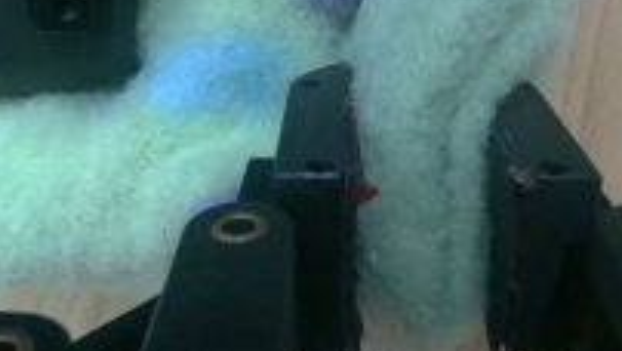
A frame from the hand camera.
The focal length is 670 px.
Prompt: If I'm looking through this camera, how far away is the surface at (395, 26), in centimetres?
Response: Maybe 8.7 centimetres.

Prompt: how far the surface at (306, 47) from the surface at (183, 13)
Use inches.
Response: Roughly 0.7 inches.

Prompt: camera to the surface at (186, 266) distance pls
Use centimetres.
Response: Maybe 6.5 centimetres.

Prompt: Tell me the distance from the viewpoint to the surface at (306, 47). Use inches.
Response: Approximately 3.8 inches.

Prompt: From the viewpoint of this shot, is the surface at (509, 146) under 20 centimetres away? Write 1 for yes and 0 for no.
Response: 1

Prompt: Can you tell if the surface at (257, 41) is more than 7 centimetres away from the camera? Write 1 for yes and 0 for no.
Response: 1

